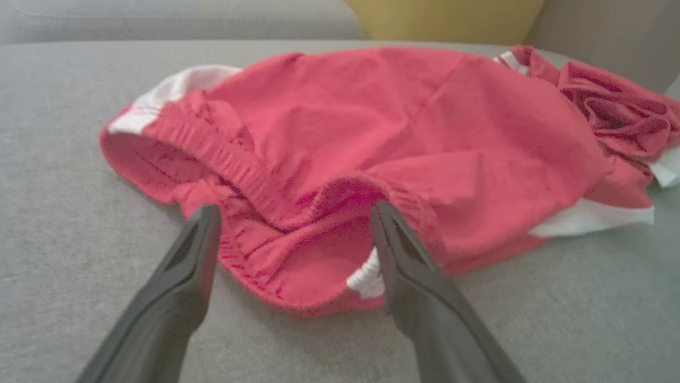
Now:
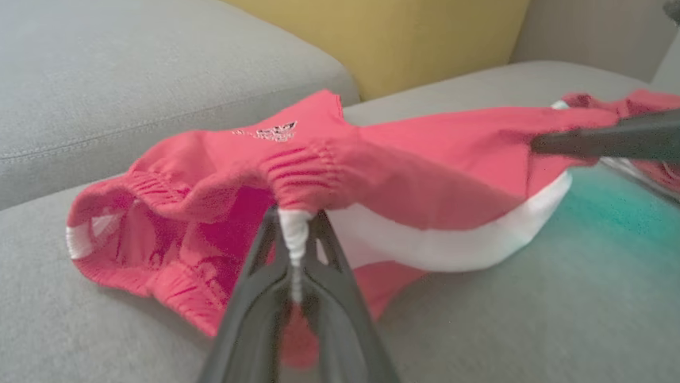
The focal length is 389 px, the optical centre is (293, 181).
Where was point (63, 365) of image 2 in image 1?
[52, 111]
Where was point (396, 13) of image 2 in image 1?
out of view
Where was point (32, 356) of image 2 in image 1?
[33, 103]
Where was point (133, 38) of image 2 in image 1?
out of view
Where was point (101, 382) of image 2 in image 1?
[75, 123]
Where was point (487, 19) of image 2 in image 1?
out of view
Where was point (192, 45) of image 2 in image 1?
out of view
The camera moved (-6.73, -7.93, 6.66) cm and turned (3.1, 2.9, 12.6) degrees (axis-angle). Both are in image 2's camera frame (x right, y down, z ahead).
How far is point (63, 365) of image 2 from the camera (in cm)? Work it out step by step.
Same point in image 1: (52, 111)
Lens distortion: small
With the camera's turn undone = (52, 111) rotated by (-3.1, -2.9, -12.6) degrees = (18, 188)
Parallax in y = 188 - 365 = -177 px
Pixels from centre = 188 - 181 = 7 px
Depth = (focal length * move down - pixels from centre * move ahead) / parallax = (389 * (-7.93) - 7 * 6.66) / (-177) = (-3084.77 - 46.62) / (-177) = -3131.39 / (-177) = 17.7 cm
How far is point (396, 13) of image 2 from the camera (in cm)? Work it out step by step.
Same point in image 1: out of view, so can't triangulate
Depth by eye ~ 57.8 cm
